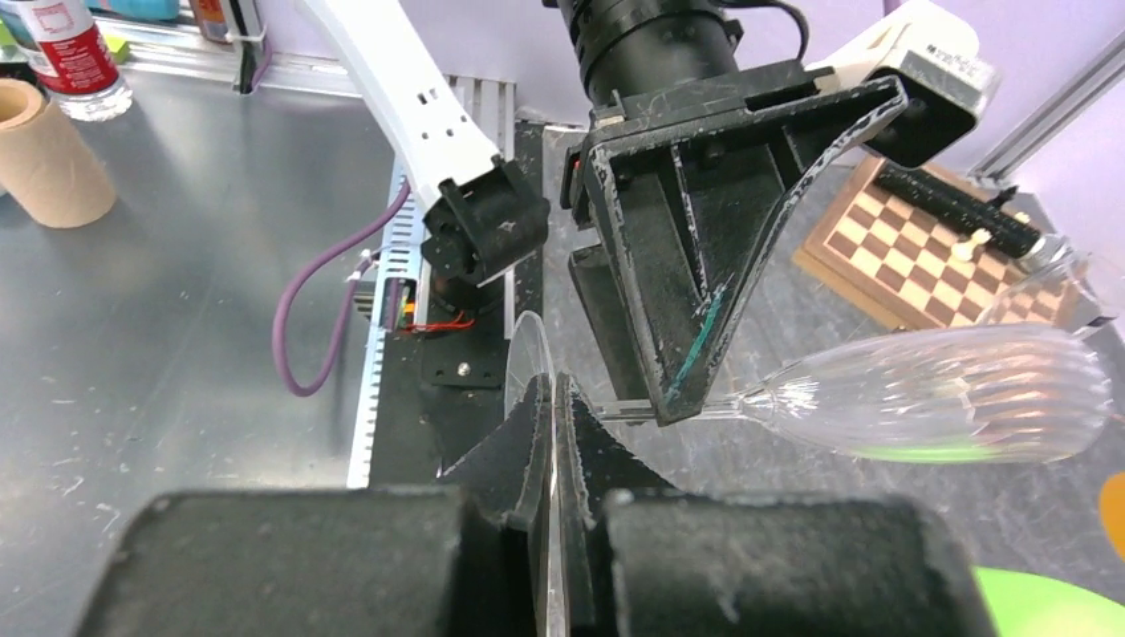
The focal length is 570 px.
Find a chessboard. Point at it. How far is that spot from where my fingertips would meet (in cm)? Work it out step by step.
Where the fingertips would meet: pixel (555, 386), depth: about 14.9 cm
Chessboard: pixel (877, 248), depth: about 64.7 cm
Forward = object depth - fingertip depth = 64.7 - 14.9 = 49.8 cm
Right of the fingertips: about 36.2 cm
Down from the fingertips: about -9.9 cm
Distance = sqrt(forward^2 + right^2 + down^2) = sqrt(49.8^2 + 36.2^2 + (-9.9)^2) = 62.4 cm
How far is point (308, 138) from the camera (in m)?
0.603
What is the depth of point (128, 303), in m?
0.472
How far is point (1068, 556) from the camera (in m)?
0.521
